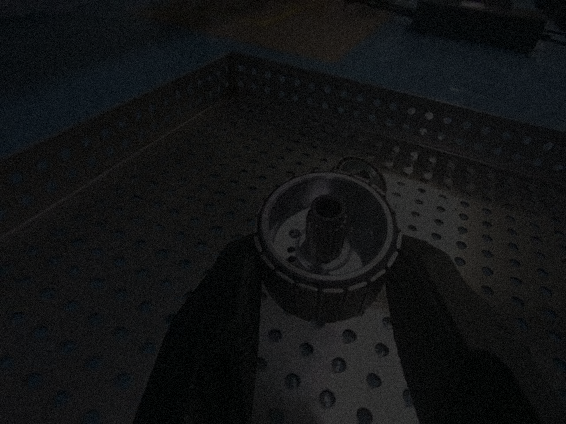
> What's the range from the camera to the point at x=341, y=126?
roughly 0.301 m
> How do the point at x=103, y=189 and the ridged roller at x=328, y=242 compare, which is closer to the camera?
the ridged roller at x=328, y=242
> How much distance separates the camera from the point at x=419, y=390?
roughly 0.074 m
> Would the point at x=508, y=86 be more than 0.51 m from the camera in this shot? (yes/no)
no
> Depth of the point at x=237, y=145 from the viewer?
roughly 0.269 m
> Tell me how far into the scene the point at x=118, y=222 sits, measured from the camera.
roughly 0.199 m
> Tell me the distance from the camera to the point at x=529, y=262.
roughly 0.194 m
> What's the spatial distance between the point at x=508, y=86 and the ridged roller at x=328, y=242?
roughly 0.431 m
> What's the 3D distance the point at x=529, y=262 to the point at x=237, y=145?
roughly 0.205 m
